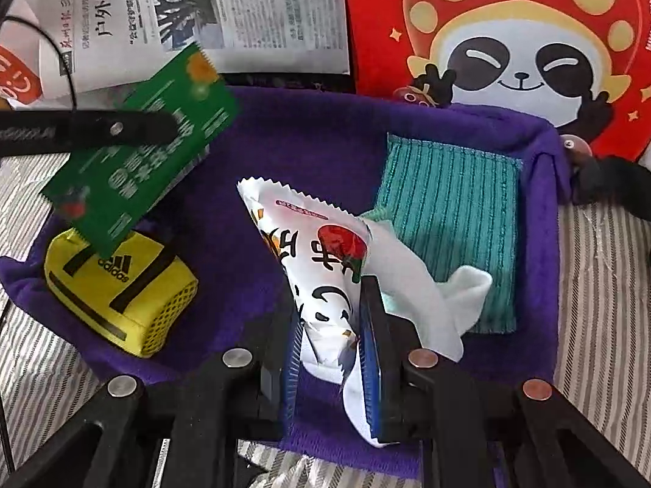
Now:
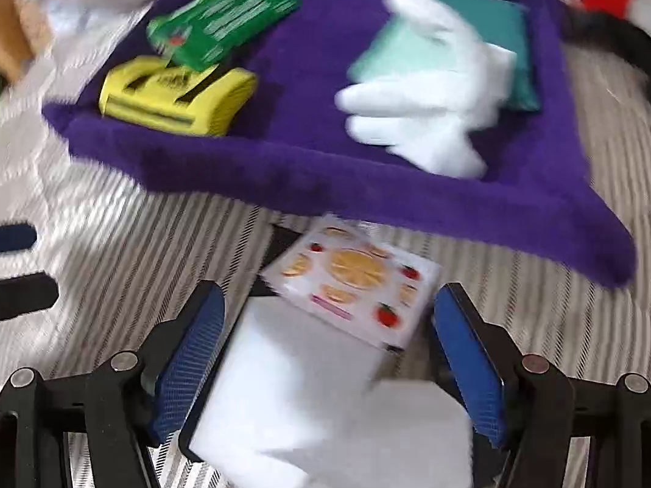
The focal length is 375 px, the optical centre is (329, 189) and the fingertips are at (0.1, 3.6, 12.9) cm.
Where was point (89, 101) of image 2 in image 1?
[37, 266]
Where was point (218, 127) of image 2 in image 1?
[154, 342]
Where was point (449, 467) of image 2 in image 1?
out of view
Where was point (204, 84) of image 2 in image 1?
[141, 283]
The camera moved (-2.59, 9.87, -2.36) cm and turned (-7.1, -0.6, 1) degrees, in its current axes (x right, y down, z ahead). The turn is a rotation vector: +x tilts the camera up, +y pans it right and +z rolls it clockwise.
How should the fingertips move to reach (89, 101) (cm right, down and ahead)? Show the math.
Same point in image 1: (37, 266)
Lens distortion: too large to triangulate
Depth ≈ 23.4 cm
Right of the camera ≈ -18.1 cm
Down from the camera ≈ -6.6 cm
From the fingertips = (right, down, depth) - fingertips = (-18.1, -6.6, 23.4) - (0.1, 3.6, 12.9) = (-18.2, -10.2, 10.5) cm
Would the fingertips close on that exact spot? no
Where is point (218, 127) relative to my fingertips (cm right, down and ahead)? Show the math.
Same point in image 1: (154, 342)
Lens distortion: too large to triangulate
Depth ≈ 20.9 cm
Right of the camera ≈ -6.5 cm
Down from the camera ≈ -3.6 cm
From the fingertips = (right, down, depth) - fingertips = (-6.5, -3.6, 20.9) - (0.1, 3.6, 12.9) = (-6.6, -7.2, 8.0) cm
Would the fingertips close on that exact spot? no
